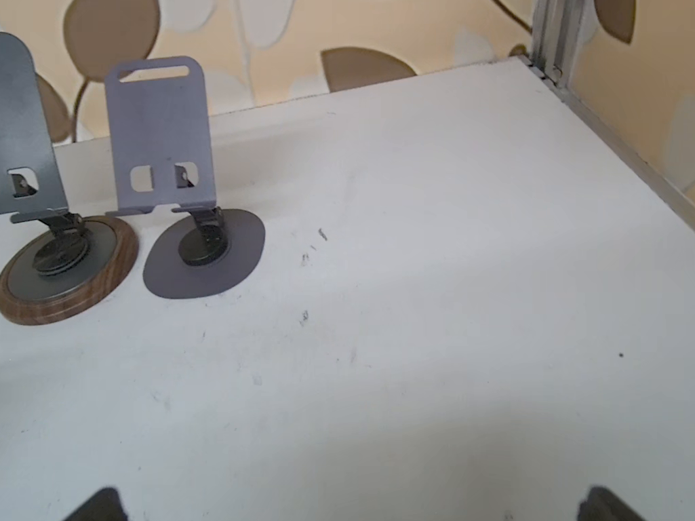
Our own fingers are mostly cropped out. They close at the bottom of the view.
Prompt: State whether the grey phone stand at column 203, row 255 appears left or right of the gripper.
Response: I'm going with left.

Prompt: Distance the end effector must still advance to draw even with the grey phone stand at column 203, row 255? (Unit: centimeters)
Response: 20.9 cm ahead.

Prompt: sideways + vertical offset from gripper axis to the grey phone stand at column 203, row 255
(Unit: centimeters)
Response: Go 9.6 cm to the left and 4.6 cm down.

